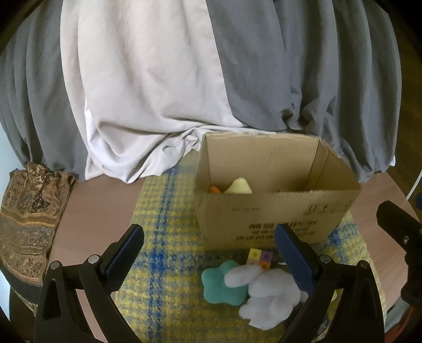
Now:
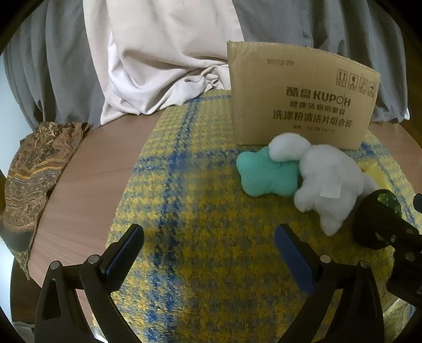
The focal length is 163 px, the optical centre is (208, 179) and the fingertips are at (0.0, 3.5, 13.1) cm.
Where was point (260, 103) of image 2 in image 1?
[224, 233]
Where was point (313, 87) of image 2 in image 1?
[277, 221]
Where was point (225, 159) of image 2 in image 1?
[194, 264]
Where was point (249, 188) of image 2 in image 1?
[209, 298]
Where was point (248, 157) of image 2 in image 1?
[209, 276]
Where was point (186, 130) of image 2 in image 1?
[163, 221]
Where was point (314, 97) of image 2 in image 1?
[277, 226]
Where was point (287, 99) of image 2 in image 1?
[250, 230]
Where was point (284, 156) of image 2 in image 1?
[235, 286]
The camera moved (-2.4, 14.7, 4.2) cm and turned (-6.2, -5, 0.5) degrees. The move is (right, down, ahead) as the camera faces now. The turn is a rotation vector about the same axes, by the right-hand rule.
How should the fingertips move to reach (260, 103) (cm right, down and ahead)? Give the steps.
Same point in image 1: (224, 233)
Lens distortion: too large to triangulate
Estimated depth ≈ 18.2 cm
Right of the camera ≈ 6.6 cm
Down from the camera ≈ -9.5 cm
Offset = (right, down, depth) − fingertips = (6.6, -9.5, 18.2) − (0.0, 3.5, 13.1) = (6.6, -13.0, 5.1) cm
Would closing now pinch that exact spot? no
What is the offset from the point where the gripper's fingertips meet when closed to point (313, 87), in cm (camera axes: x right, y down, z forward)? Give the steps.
Same point in image 1: (277, 221)
Lens distortion: too large to triangulate
Estimated depth ≈ 14.6 cm
Right of the camera ≈ 13.0 cm
Down from the camera ≈ -11.4 cm
Offset = (right, down, depth) − fingertips = (13.0, -11.4, 14.6) − (0.0, 3.5, 13.1) = (13.0, -14.9, 1.5) cm
Would closing now pinch that exact spot? no
